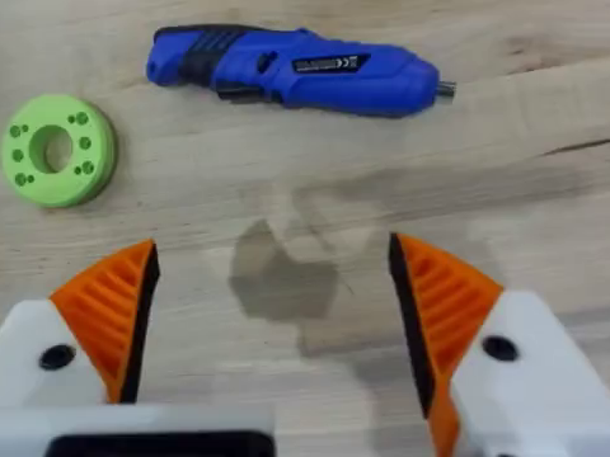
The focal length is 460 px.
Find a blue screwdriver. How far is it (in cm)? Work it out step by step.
Pixel: (294, 69)
Endpoints: (150, 53), (453, 84)
Span in the image = √((453 − 150)² + (84 − 53)²) = 305 px
Real span ≈ 21.7 cm
Distance from the camera = focal length × real span ÷ span in the image = 460 × 21.7 ÷ 305 = 32.7 cm
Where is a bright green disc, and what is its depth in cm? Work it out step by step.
Pixel: (54, 113)
Endpoints: (3, 151), (115, 151)
Span in the image = 115 − 3 = 112 px
Real span ≈ 8.9 cm
Distance from the camera = focal length × real span ÷ span in the image = 460 × 8.9 ÷ 112 = 36.6 cm
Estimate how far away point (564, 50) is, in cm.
32.4
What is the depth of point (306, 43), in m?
0.311
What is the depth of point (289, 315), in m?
0.348
